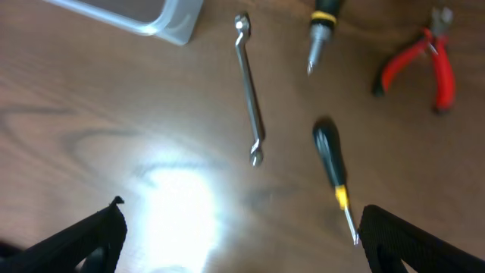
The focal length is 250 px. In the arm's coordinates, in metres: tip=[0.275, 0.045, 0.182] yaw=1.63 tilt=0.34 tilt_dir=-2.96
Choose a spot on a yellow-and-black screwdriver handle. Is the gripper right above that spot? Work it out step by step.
Yellow-and-black screwdriver handle: at (327, 17)
Going straight down, the gripper lands at: (248, 150)
Gap right in the image ~ 0.078 m
Gap up in the image ~ 0.137 m
Image right, in the arm's axes = (cos(yaw), sin(yaw)) = (cos(1.63), sin(1.63)) = (-0.059, 0.998)
Image up, in the arm's axes = (-sin(yaw), cos(yaw)) = (-0.998, -0.059)
Move = gap right * image right + gap up * image up = 0.078 * (-0.059, 0.998) + 0.137 * (-0.998, -0.059) = (-0.141, 0.070) m
New position = tip + move = (0.275, 0.045) + (-0.141, 0.070) = (0.134, 0.115) m
Distance to move = sqrt((-0.141)**2 + 0.070**2) = 0.157 m
Lined up (within 0.02 m)? 0.157 >= 0.02, so no
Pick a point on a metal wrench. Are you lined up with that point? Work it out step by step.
Metal wrench: at (243, 23)
Going straight down, the gripper lands at: (248, 150)
Gap right in the image ~ -0.006 m
Gap up in the image ~ 0.141 m
Image right, in the arm's axes = (cos(yaw), sin(yaw)) = (cos(1.63), sin(1.63)) = (-0.059, 0.998)
Image up, in the arm's axes = (-sin(yaw), cos(yaw)) = (-0.998, -0.059)
Move = gap right * image right + gap up * image up = -0.006 * (-0.059, 0.998) + 0.141 * (-0.998, -0.059) = (-0.140, -0.014) m
New position = tip + move = (0.275, 0.045) + (-0.140, -0.014) = (0.135, 0.031) m
Distance to move = sqrt((-0.140)**2 + (-0.014)**2) = 0.141 m
Lined up (within 0.02 m)? 0.141 >= 0.02, so no
